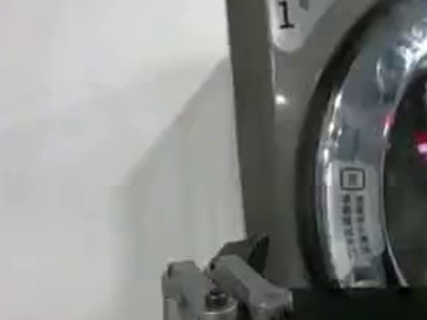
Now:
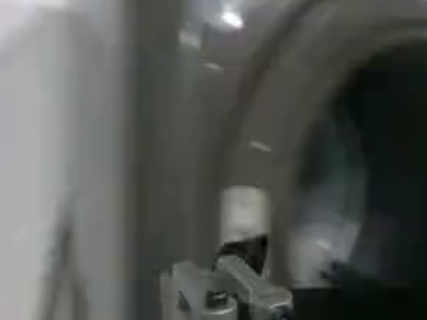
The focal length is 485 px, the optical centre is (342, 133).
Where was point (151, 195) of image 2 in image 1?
[256, 176]
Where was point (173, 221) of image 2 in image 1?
[271, 194]
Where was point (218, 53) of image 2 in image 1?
[294, 69]
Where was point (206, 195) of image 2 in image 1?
[293, 174]
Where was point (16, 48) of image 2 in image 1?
[206, 92]
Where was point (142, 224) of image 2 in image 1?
[252, 198]
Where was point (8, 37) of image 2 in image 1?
[200, 84]
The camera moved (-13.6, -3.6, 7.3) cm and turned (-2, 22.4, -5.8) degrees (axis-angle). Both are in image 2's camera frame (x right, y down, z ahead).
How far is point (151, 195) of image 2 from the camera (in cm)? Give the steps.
In image 1: (256, 176)
Lens distortion: small
With the camera's turn undone = (256, 176) rotated by (2, -22.4, 5.8) degrees = (30, 143)
Disparity in x = 30 - 151 = -121 px
Pixels from centre = 30 - 342 = -312 px
Depth = (focal length * move right - pixels from centre * move ahead) / disparity = (485 * (-13.6) - (-312) * 7.3) / (-121) = (-6596 - (-2277.6)) / (-121) = -4318.4 / (-121) = 35.7 cm
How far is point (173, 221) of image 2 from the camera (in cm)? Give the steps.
In image 1: (271, 194)
Lens distortion: small
With the camera's turn undone = (271, 194) rotated by (2, -22.4, 5.8) degrees = (48, 165)
Disparity in x = 48 - 173 = -125 px
Pixels from centre = 48 - 342 = -294 px
Depth = (focal length * move right - pixels from centre * move ahead) / disparity = (485 * (-13.6) - (-294) * 7.3) / (-125) = (-6596 - (-2146.2)) / (-125) = -4449.8 / (-125) = 35.6 cm
